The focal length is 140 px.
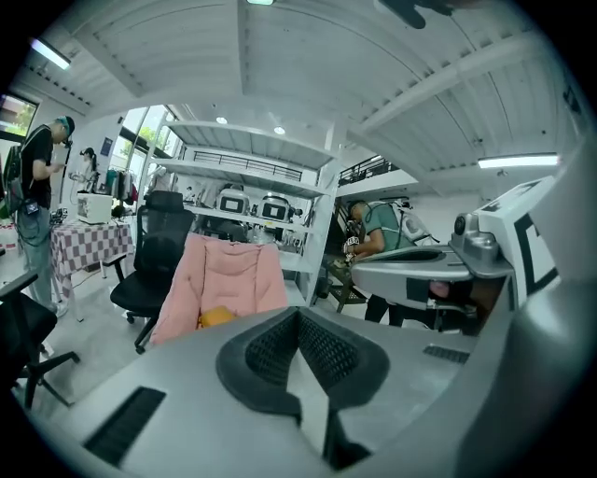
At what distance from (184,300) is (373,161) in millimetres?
5893

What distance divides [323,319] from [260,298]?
2.811 feet

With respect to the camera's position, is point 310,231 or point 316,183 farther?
point 316,183

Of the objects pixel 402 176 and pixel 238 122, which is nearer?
pixel 238 122

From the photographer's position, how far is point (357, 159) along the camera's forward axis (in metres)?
4.774

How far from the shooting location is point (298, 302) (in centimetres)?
154.2

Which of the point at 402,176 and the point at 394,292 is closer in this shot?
the point at 394,292

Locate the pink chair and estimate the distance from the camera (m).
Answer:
(229, 280), 0.857 m

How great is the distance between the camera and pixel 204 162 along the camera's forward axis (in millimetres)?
1029

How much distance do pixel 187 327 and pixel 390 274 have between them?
2.403ft

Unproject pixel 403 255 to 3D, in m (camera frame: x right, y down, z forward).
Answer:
(0.105, 0.016, 0.121)

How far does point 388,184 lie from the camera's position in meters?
3.675

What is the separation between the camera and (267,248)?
3.300ft

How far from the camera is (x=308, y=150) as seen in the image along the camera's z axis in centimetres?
132.1

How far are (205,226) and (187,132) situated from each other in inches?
50.43

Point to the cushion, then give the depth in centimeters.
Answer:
(216, 316), 60.1 centimeters

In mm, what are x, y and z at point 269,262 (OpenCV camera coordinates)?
(-191, 156, 935)

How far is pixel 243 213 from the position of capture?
4.458 ft

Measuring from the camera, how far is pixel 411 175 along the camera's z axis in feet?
8.039
